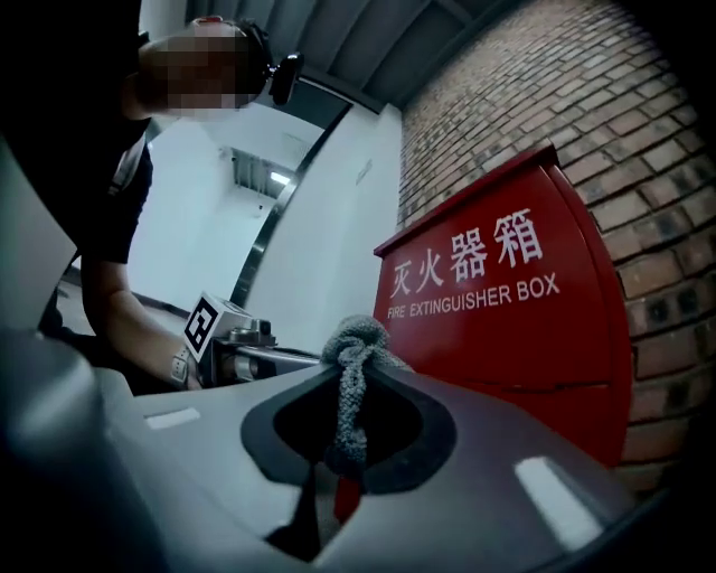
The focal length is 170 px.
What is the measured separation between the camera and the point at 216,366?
0.451 ft

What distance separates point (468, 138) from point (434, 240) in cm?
62.5

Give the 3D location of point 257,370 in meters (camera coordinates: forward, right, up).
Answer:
(0.146, -0.099, -0.093)

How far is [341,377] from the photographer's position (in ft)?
0.314

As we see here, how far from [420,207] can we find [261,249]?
2.257ft

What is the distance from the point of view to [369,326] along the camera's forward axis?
0.117m

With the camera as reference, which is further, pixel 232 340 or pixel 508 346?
pixel 232 340

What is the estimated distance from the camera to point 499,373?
0.113 m

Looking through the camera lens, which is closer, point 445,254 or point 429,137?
point 445,254

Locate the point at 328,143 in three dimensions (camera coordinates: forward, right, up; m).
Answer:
(0.937, -0.180, 0.899)

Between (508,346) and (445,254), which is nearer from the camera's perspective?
(508,346)

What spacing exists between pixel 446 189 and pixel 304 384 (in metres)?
0.690

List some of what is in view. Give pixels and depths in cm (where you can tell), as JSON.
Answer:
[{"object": "brick wall", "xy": [538, 90]}, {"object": "cloth", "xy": [349, 392], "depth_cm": 8.9}, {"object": "red fire extinguisher box", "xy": [510, 302], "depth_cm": 12.6}]

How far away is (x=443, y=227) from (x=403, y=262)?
0.094 m

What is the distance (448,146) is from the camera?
1.892ft

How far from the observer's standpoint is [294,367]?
0.465 ft

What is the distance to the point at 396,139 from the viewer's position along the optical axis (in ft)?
3.625

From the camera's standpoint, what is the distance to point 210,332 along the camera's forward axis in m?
0.145
